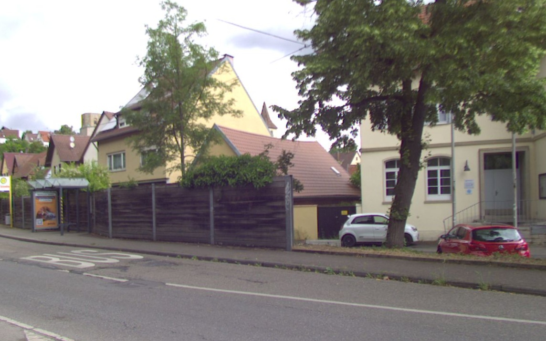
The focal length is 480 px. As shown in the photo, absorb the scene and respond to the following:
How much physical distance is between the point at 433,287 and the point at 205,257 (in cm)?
606

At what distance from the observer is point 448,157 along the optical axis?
25016 millimetres

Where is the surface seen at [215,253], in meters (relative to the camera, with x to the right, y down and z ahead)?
(-1.62, 2.27, 13.14)

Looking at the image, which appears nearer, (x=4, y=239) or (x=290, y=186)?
(x=290, y=186)

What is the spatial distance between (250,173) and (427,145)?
16.2 feet

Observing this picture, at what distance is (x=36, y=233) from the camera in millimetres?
24488

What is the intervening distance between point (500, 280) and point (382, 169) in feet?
56.1

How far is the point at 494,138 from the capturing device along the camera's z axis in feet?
80.0

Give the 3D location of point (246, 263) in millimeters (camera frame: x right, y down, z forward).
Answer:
(-662, 2201, 11570)

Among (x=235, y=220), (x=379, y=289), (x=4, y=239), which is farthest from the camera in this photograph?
(x=4, y=239)

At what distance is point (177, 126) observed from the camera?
17542mm

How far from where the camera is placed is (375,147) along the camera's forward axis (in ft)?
84.3

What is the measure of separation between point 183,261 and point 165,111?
20.9 feet

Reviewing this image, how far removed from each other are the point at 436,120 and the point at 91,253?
12.6 m

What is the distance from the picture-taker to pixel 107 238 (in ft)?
63.3

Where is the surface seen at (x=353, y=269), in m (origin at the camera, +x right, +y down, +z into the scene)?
(1.64, 1.99, 10.09)

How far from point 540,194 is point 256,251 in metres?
16.0

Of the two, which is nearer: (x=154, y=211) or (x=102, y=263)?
(x=102, y=263)

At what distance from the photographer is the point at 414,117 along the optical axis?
553 inches

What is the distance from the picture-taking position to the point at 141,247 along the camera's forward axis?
15.3 m

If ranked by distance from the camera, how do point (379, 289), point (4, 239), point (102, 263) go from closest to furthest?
point (379, 289)
point (102, 263)
point (4, 239)

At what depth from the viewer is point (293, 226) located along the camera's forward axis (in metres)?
13.4
